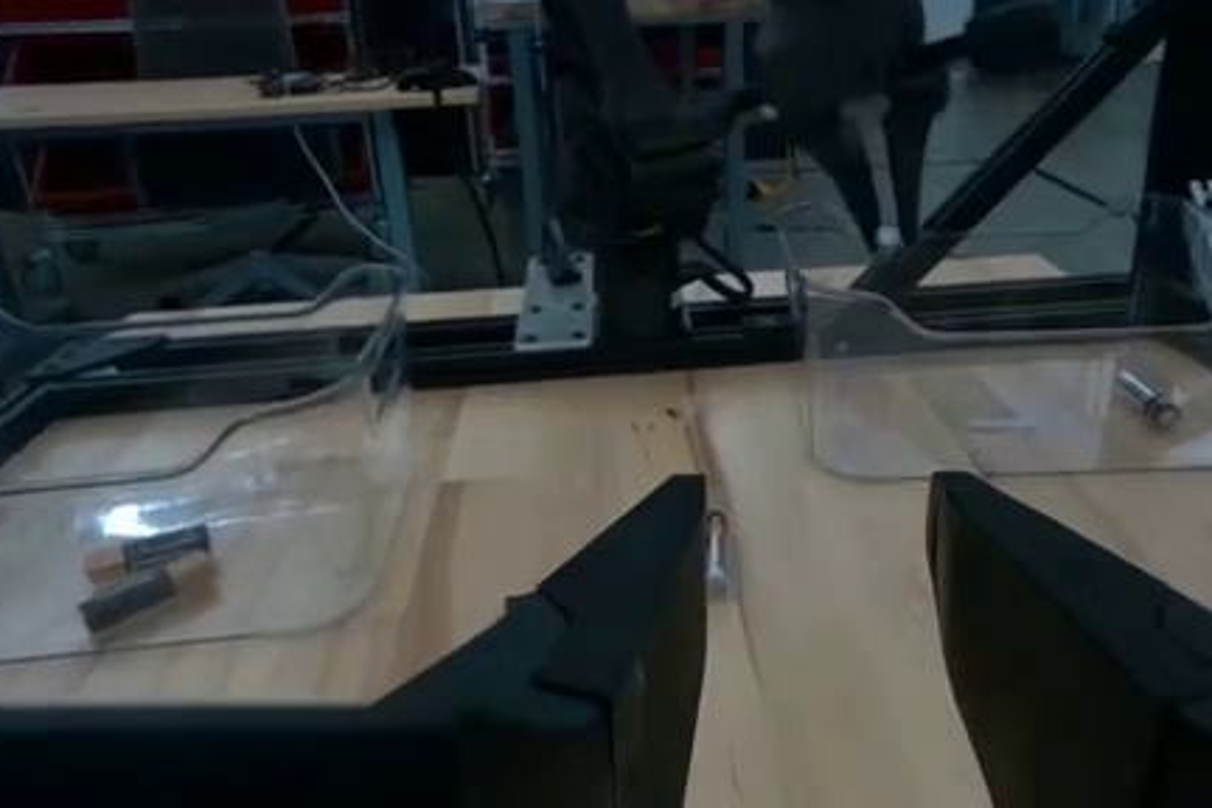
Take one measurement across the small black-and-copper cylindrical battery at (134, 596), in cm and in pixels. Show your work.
Physical span ≈ 5.6 cm
Opposite edges: (82, 618), (214, 563)
Span in pixels = √((214 - 82)² + (618 - 563)²) = 143 px
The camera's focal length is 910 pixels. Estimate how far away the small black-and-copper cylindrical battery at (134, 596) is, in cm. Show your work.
Depth = focal length · physical span / span in pixels = 910 · 5.6 / 143 = 35.6 cm
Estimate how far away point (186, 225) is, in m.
3.226
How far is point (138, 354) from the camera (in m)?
0.591
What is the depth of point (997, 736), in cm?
8.4
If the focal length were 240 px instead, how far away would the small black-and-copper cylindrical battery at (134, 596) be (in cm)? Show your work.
Depth = focal length · physical span / span in pixels = 240 · 5.6 / 143 = 9.4 cm
